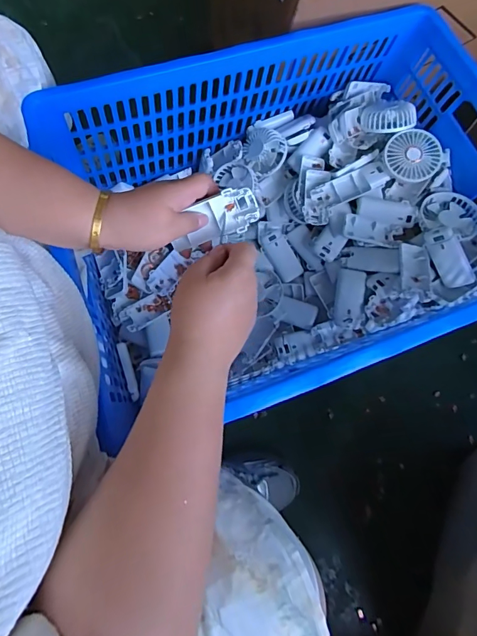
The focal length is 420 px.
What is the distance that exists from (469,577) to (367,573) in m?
0.165

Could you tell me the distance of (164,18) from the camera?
3.024 ft

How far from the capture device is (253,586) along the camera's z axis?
365 mm

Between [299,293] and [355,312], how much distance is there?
0.098 metres

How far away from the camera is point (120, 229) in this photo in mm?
361

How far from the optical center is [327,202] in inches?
27.16

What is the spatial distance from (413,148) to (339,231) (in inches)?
6.88

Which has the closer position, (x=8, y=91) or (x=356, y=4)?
(x=8, y=91)

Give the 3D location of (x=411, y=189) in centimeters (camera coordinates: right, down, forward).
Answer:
(28.0, -22.0, 67.7)

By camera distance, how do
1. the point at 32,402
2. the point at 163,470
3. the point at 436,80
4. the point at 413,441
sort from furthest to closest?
the point at 413,441 → the point at 436,80 → the point at 163,470 → the point at 32,402

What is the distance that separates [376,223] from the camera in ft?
2.235

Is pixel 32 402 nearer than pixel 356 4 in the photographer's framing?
Yes

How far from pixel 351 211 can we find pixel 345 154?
10.7 centimetres

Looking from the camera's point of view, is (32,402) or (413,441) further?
(413,441)

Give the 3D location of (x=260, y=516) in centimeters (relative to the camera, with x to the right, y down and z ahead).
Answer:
(1.5, 15.7, 40.5)

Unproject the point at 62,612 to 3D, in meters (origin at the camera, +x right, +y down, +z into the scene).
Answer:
(-0.112, 0.174, 0.300)

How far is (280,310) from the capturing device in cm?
71.3

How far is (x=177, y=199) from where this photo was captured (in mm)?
369

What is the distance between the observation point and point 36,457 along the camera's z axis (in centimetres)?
27.2

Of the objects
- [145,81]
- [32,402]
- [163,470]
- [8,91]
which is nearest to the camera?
[32,402]

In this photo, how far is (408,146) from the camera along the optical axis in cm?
64.8

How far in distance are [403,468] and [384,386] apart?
0.446ft

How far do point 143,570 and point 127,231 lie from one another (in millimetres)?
244
